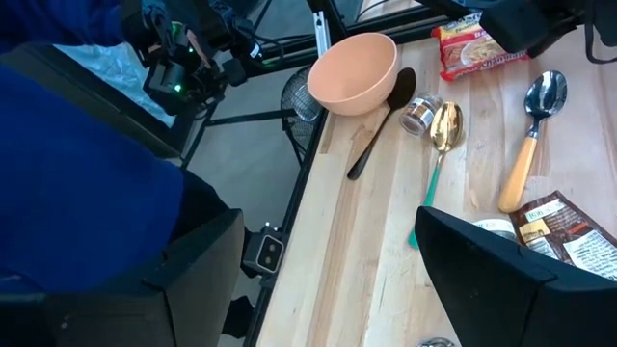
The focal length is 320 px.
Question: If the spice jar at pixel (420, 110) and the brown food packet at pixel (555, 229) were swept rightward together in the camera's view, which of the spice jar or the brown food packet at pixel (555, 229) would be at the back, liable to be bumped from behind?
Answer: The spice jar

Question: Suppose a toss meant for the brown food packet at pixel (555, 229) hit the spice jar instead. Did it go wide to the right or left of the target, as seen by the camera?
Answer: Left

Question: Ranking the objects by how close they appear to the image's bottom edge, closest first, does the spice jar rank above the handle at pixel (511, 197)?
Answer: No

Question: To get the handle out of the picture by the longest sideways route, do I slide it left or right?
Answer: Left

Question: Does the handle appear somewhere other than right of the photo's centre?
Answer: No

